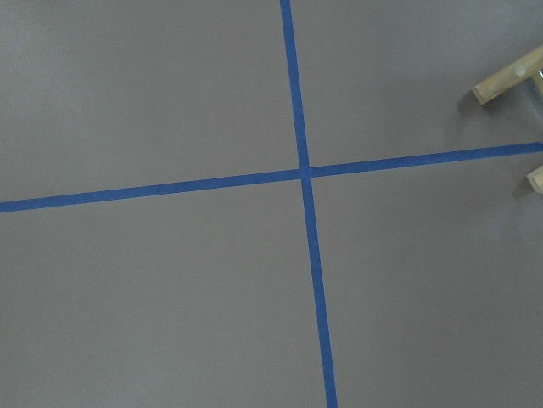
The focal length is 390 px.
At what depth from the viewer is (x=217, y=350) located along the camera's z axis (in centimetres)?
37.9

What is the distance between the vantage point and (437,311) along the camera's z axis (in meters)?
0.381

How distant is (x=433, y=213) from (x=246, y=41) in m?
0.250

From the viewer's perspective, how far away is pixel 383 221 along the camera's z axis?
384 mm

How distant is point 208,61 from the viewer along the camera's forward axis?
0.390m

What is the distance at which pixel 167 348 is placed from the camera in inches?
14.90

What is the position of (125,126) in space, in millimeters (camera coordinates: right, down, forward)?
(-143, -78, 387)

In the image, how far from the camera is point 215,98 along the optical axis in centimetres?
38.8

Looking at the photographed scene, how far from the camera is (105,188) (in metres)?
0.384

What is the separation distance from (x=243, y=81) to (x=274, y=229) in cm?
14.9

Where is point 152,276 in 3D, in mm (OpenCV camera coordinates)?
(-115, 68, 381)

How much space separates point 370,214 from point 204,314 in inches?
7.37

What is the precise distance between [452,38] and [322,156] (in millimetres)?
175

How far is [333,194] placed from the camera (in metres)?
0.385

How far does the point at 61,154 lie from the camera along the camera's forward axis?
1.265 feet

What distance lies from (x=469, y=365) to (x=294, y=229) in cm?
21.3

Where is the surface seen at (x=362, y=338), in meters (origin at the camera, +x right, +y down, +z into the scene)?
(0.087, 0.127, 0.380)

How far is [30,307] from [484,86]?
480 mm
